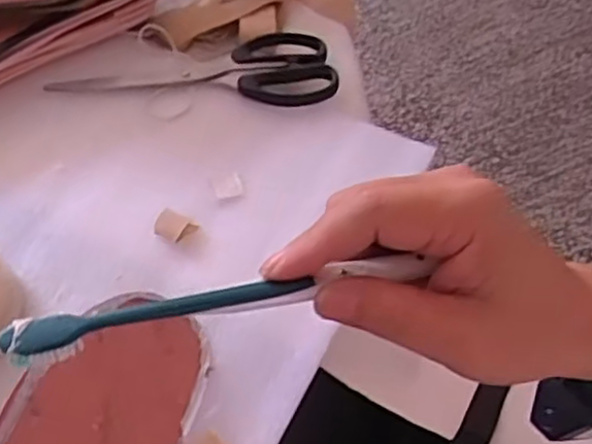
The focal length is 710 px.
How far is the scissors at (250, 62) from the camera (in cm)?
52.1
